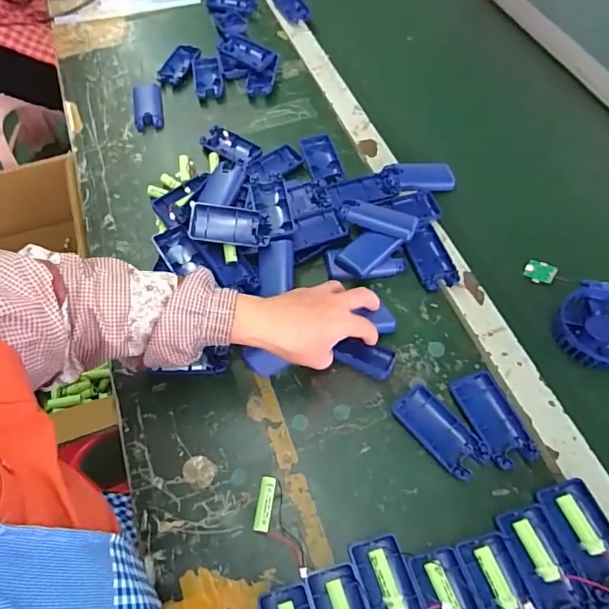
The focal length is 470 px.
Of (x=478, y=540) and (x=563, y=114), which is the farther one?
(x=563, y=114)

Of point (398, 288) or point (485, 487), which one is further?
point (398, 288)

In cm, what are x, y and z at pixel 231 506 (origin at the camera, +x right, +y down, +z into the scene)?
(-7.1, 19.6, 44.3)

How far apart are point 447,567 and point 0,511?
14.19 inches

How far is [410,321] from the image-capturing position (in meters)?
0.555

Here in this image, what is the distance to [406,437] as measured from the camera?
483mm

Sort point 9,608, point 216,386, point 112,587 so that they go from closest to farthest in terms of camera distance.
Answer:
point 9,608 < point 112,587 < point 216,386

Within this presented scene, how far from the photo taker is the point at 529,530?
43.2 cm

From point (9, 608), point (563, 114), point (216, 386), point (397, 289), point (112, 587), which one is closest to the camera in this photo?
point (9, 608)

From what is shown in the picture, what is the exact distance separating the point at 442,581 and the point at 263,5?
0.967 m

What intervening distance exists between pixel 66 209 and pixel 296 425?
1.673 ft

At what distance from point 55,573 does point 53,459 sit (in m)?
0.069

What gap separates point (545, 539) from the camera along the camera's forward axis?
1.409 ft

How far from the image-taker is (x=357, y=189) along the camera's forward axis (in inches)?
25.77

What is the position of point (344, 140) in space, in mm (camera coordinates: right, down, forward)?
(54, -237, 703)

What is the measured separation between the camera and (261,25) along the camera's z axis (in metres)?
0.881

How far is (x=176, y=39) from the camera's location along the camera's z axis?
84.5cm

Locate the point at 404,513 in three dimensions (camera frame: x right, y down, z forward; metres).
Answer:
(0.091, 0.196, 0.444)

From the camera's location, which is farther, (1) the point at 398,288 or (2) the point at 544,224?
(2) the point at 544,224

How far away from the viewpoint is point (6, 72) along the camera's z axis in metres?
1.144

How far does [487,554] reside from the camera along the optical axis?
421 mm

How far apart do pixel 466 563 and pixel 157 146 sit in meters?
0.664

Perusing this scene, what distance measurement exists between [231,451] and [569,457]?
1.074ft
